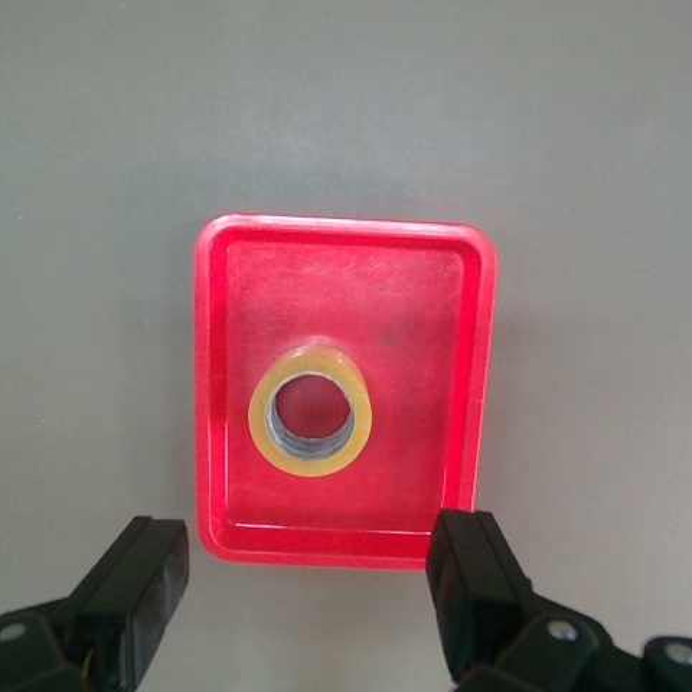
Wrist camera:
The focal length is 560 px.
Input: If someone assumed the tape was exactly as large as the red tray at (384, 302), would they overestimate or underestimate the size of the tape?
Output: overestimate
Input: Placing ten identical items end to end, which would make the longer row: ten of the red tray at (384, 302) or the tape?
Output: the red tray
